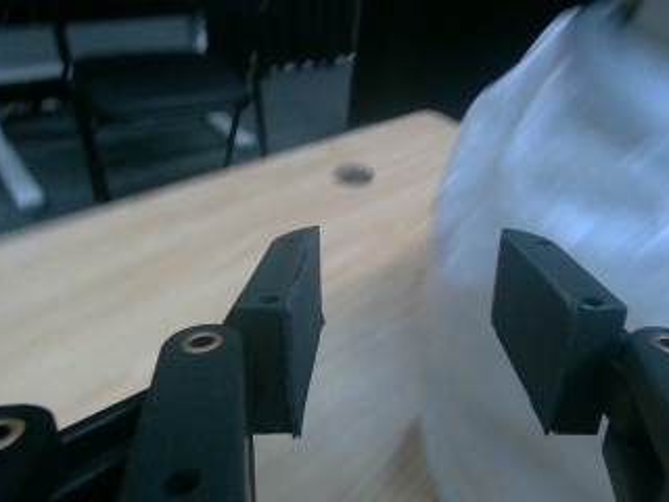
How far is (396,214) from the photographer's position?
1.628ft

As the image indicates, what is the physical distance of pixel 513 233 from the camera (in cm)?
9.9

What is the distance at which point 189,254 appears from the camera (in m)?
0.421

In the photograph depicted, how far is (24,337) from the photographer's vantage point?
338 millimetres

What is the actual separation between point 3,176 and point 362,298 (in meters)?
1.563

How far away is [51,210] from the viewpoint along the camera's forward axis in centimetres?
143.9

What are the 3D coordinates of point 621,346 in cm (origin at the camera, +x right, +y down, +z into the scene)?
(4.6, 1.5, 6.9)

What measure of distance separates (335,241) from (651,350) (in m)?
0.391

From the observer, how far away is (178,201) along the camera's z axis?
1.580 ft

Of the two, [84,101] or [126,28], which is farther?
[126,28]

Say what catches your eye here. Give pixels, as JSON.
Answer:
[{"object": "blurred bag", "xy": [657, 189]}]

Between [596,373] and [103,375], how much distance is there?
324mm

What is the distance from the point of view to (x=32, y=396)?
30.4 centimetres

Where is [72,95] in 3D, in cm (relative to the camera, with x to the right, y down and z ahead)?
(-58.6, -35.0, 105.9)

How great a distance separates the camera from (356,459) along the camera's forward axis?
11.24 inches

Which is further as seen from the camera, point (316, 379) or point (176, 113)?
point (176, 113)

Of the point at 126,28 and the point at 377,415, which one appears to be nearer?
the point at 377,415

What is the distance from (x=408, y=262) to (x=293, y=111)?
1834mm
